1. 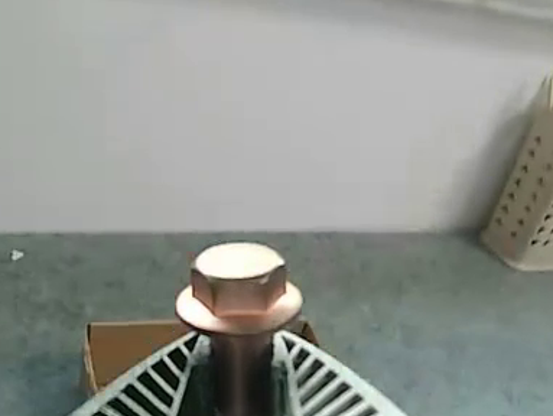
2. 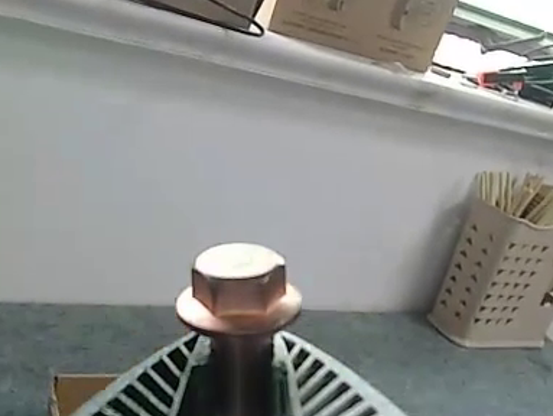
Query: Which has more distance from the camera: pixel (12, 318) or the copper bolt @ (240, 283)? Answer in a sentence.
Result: Pixel (12, 318) is deeper.
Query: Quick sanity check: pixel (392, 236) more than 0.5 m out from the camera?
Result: yes
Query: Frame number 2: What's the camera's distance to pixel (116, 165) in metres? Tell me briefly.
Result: Approximately 0.523 m.
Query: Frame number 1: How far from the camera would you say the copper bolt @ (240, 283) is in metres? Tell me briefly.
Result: Close to 0.110 m.
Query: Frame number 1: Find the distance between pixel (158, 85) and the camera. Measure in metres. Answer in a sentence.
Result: The depth is 0.493 m.
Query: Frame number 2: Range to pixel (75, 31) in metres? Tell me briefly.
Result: Roughly 0.455 m from the viewpoint.
